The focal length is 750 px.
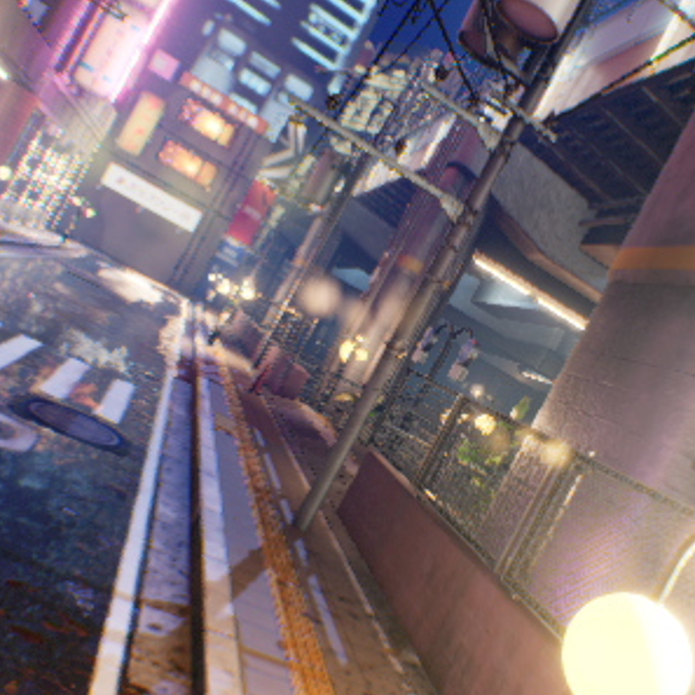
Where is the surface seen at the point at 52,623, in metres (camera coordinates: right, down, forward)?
(-1.77, 1.71, 4.82)

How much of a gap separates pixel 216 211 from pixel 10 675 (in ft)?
164

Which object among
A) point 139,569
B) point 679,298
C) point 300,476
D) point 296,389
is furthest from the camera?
point 296,389

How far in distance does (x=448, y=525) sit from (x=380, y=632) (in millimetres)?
1329

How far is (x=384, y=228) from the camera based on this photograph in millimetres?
42397

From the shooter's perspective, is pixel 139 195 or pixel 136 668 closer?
pixel 136 668

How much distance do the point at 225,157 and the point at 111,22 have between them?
24.1 meters

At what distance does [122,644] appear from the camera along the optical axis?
4.94 meters

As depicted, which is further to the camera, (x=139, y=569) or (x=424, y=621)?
(x=424, y=621)

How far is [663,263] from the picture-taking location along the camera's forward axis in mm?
8810

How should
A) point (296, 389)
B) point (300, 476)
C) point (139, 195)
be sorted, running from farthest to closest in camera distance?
1. point (139, 195)
2. point (296, 389)
3. point (300, 476)

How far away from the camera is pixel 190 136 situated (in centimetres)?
5178

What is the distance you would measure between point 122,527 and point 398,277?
14994 millimetres

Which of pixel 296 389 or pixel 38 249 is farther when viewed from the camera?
pixel 38 249

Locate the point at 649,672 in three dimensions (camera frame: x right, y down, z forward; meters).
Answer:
(0.63, 0.67, 1.45)

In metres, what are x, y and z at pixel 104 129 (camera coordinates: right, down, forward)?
(-11.54, -10.53, 39.37)

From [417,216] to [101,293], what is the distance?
1120 centimetres

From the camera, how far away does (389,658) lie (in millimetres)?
6152

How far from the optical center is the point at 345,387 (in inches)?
799

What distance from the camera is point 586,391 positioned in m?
9.11

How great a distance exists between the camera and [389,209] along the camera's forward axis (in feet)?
127

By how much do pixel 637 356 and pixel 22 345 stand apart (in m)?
9.12

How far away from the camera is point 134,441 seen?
9940mm
